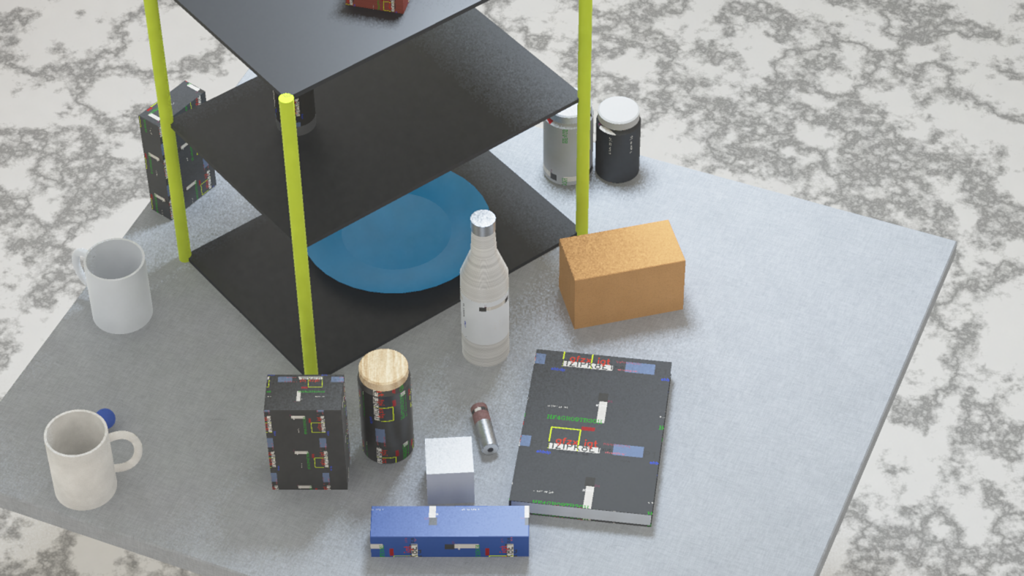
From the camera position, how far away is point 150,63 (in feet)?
15.810

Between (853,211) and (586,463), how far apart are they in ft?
4.961

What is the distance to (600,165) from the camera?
138.15 inches

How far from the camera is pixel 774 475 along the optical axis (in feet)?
10.361

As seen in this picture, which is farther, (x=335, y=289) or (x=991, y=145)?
(x=991, y=145)

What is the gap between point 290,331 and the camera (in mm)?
3325

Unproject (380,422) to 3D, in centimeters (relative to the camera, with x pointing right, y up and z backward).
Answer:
(-15.7, -16.1, -311.5)

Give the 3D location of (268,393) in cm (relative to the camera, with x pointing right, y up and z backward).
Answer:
(-28.6, -12.4, -306.5)

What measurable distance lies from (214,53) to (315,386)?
6.159ft

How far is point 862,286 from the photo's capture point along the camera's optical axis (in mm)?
3384

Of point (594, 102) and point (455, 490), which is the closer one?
point (455, 490)

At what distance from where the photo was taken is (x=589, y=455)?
315.2 centimetres

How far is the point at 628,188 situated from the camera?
3.516 metres

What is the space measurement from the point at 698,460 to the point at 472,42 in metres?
0.623

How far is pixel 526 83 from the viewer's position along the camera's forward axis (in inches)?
130.01

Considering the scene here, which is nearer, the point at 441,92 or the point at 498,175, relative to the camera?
the point at 441,92

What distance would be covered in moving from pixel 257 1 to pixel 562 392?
0.614m

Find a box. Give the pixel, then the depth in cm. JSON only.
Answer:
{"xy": [622, 274], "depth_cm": 328.2}
